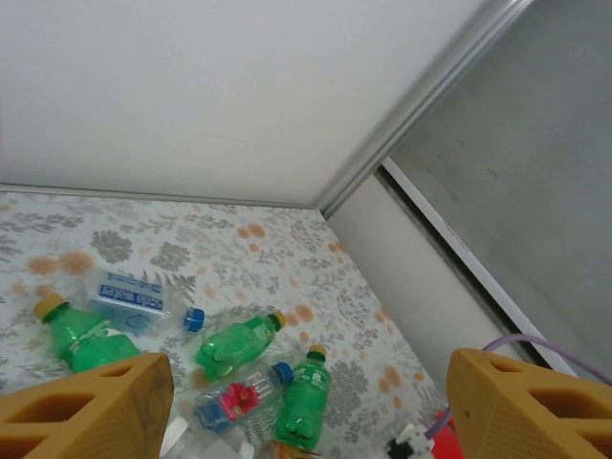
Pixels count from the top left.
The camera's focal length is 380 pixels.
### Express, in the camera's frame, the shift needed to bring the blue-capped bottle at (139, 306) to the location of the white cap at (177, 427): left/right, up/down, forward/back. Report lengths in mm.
66 mm right / 116 mm down / 60 mm back

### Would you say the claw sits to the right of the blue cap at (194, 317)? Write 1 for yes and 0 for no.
1

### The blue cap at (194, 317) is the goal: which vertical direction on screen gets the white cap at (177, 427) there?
up

